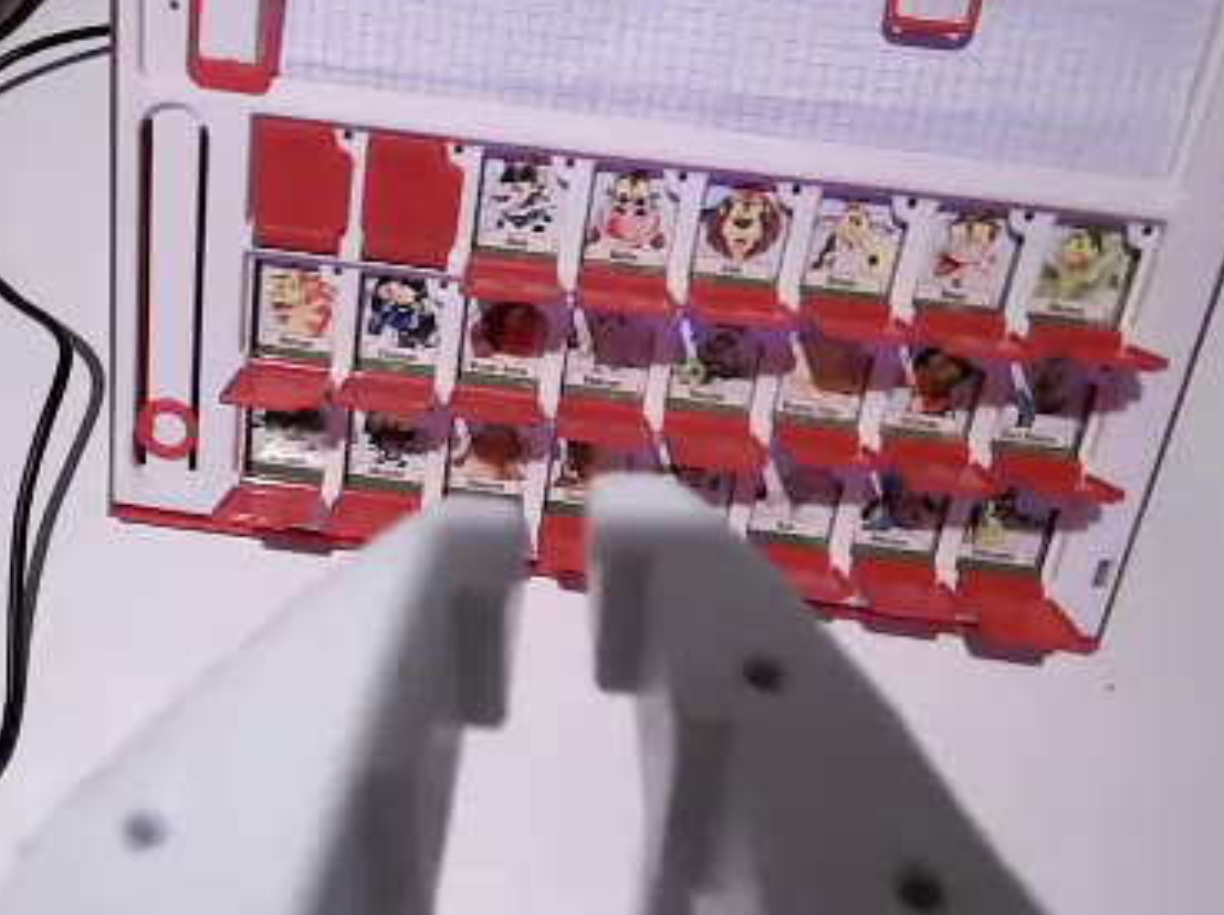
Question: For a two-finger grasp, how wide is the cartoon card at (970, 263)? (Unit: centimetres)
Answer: 2.2 centimetres

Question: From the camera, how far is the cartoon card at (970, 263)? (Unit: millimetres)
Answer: 316 millimetres

